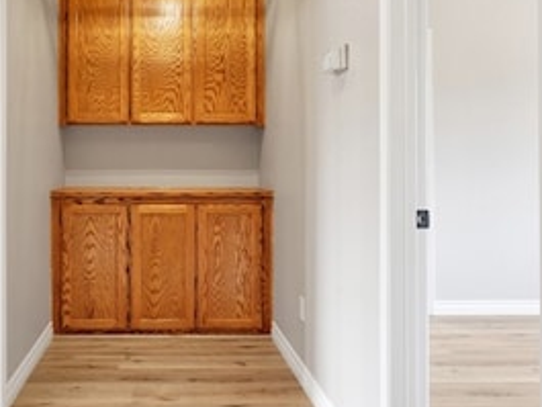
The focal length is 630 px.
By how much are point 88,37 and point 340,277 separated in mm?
2599

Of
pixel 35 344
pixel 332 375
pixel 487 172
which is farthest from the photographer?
pixel 487 172

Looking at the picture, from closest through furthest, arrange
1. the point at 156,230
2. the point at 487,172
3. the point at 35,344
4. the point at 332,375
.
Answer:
the point at 332,375
the point at 35,344
the point at 156,230
the point at 487,172

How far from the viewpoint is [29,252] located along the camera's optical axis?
334 centimetres

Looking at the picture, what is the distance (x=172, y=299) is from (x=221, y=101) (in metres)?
1.42

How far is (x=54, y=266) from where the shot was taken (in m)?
4.02

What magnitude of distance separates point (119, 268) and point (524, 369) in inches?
95.7

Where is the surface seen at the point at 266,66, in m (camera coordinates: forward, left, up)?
(4.33, 0.04, 0.96)

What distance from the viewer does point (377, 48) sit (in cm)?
213

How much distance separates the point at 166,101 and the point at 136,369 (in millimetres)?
1860

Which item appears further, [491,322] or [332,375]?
[491,322]

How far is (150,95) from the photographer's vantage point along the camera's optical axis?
170 inches

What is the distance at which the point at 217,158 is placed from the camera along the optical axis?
4751mm

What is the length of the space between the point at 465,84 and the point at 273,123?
160 cm

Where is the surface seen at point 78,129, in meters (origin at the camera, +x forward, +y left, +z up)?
(4.54, 1.46, 0.56)

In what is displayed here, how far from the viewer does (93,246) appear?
13.3 feet

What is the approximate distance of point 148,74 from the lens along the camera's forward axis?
14.1ft

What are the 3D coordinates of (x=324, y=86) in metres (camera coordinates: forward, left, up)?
(2.85, -0.23, 0.53)

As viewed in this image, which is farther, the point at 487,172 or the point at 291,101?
the point at 487,172

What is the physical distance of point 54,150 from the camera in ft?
13.5

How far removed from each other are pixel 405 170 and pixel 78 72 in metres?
2.89

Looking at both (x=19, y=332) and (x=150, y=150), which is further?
(x=150, y=150)

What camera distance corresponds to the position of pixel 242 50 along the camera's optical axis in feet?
14.4
